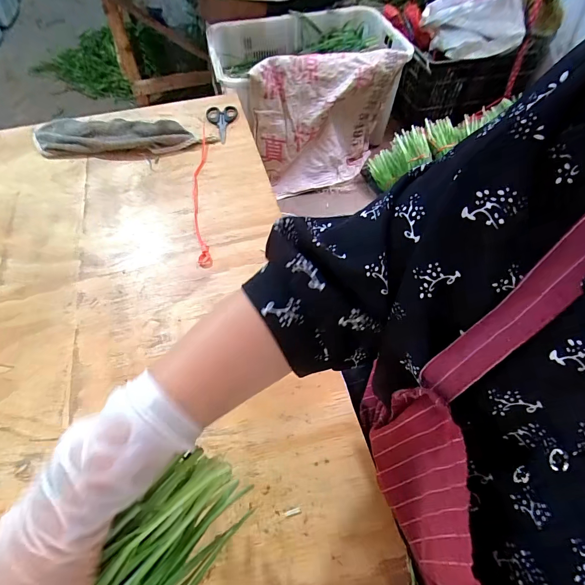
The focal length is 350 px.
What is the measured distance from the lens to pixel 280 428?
37.9 cm

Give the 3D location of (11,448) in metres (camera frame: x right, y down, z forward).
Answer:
(-0.302, 0.168, 0.373)

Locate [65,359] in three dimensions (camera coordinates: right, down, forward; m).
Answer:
(-0.280, 0.083, 0.428)

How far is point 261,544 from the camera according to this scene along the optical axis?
323mm

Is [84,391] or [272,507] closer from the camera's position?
[272,507]

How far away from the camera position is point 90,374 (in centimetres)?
41.6

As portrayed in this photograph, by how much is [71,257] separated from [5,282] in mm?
90

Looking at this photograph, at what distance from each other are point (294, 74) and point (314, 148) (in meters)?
0.255

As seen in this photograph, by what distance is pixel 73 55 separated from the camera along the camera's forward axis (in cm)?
184.8

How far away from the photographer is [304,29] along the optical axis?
1625 mm

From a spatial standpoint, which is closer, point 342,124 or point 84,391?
point 84,391

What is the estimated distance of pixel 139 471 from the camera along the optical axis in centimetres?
19.0

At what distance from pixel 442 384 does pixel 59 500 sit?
0.710 ft

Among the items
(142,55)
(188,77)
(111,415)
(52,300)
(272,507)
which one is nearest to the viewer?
(111,415)

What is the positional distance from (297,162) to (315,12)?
813mm

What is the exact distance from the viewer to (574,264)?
0.168 meters

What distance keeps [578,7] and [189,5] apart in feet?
5.741

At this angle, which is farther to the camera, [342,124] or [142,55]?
[142,55]

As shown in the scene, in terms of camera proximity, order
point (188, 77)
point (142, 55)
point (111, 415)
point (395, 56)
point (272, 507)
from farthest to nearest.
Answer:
point (142, 55) → point (188, 77) → point (395, 56) → point (272, 507) → point (111, 415)

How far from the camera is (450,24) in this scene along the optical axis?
145.7 centimetres

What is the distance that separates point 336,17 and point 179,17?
848 mm

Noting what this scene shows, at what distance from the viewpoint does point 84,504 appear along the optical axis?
173mm

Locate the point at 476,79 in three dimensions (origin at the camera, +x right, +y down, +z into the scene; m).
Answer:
(0.797, -0.923, 1.503)
